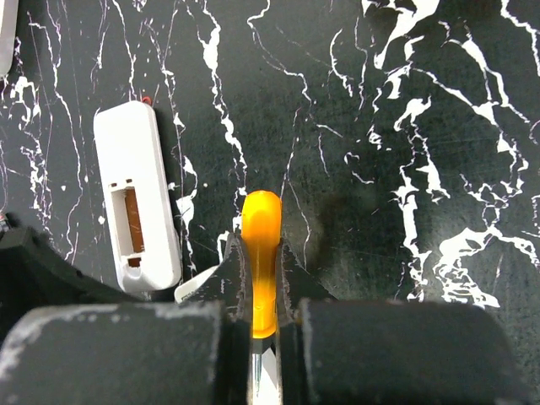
How far does the point at (234, 51) lie from the point of view of this shot? approx. 21.7 cm
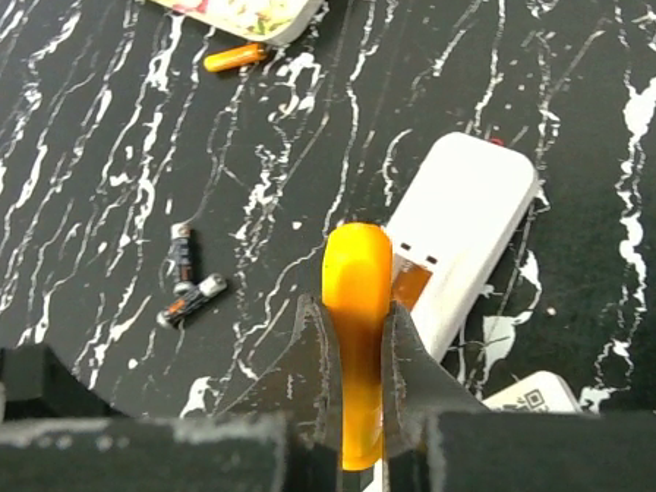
How far does the point at (60, 226) lie from the point of view of this shot? approx. 41.7 cm
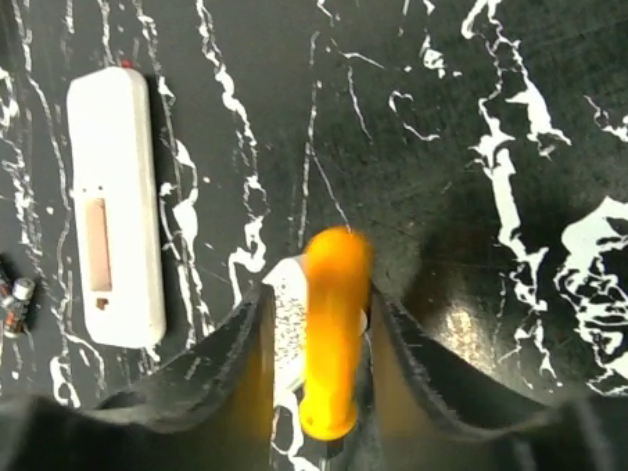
How far does the point at (610, 169) lie from the point of view of this shot? approx. 14.7 cm
